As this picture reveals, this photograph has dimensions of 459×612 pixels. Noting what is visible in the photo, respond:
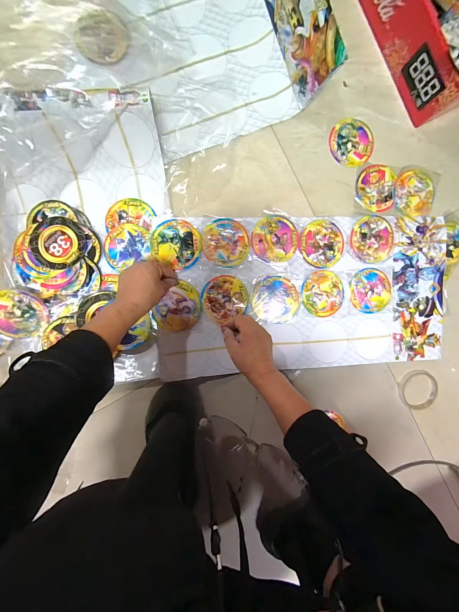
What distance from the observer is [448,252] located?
0.549 metres

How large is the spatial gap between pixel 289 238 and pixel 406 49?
1.390ft

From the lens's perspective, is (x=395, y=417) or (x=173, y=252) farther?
(x=395, y=417)

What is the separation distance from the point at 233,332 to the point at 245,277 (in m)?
0.128

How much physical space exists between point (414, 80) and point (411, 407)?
2.253 ft

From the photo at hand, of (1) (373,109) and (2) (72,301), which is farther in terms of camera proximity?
(1) (373,109)

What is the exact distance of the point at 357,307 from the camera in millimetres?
538

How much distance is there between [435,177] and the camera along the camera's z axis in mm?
559

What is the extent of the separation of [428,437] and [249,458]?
41.8 cm

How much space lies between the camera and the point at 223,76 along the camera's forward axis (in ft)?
1.625

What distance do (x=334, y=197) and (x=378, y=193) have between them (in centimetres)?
10.0

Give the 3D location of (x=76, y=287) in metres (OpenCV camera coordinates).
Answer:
(-0.288, -0.035, 0.468)

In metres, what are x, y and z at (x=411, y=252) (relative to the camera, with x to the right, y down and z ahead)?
(0.395, -0.115, 0.537)

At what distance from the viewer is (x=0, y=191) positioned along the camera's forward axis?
1.448ft

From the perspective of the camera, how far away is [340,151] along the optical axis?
0.521 metres

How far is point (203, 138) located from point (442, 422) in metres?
0.807

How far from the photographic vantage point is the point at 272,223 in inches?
19.82

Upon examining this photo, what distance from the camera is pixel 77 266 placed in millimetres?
466

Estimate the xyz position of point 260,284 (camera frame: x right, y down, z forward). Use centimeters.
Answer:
(6.4, -4.5, 51.0)

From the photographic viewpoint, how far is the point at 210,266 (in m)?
0.499

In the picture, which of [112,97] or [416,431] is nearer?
[112,97]
